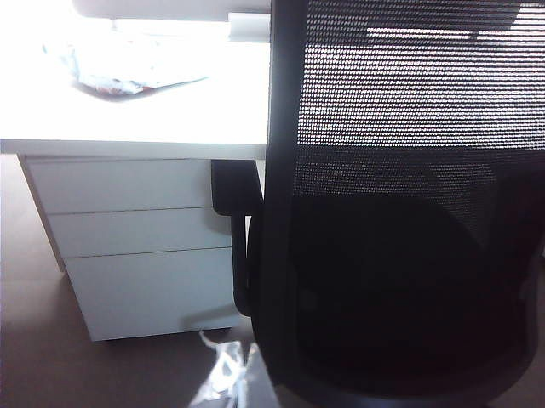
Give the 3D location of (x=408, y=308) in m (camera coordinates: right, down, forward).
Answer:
(0.204, 0.164, 0.615)

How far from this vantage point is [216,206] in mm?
612

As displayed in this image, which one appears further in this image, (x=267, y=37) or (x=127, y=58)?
(x=267, y=37)

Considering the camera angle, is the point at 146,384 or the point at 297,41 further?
the point at 146,384

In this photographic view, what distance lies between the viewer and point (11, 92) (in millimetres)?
629

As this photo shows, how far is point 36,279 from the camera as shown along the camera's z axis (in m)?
1.279

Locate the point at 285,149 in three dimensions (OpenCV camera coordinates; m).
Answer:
(0.007, -0.063, 0.431)

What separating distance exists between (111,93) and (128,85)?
0.106 feet

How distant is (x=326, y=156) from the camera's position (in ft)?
1.453

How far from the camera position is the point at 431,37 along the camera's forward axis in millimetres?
365

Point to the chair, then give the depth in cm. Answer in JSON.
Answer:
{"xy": [409, 170], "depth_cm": 46.4}

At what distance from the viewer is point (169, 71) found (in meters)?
0.674

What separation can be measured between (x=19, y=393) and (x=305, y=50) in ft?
3.655

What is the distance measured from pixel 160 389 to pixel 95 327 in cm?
24.3

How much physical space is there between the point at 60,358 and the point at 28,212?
29.86 inches

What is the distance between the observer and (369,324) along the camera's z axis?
0.628 metres

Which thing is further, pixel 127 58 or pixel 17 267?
pixel 17 267

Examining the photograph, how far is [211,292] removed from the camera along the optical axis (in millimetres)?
1032
